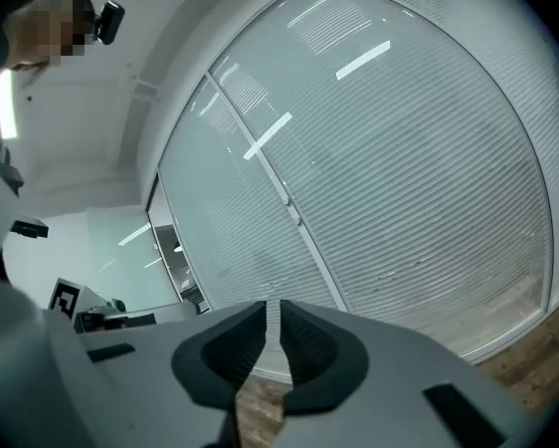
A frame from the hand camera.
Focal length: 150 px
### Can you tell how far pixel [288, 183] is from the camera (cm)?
Approximately 68.7cm.

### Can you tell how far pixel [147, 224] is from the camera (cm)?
Approximately 187.4cm.

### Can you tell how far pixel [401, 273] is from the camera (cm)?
Approximately 49.8cm.

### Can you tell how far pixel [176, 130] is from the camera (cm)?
Approximately 110.0cm.

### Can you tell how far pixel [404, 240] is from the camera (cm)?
Approximately 48.6cm.

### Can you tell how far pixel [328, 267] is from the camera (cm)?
Approximately 63.5cm.

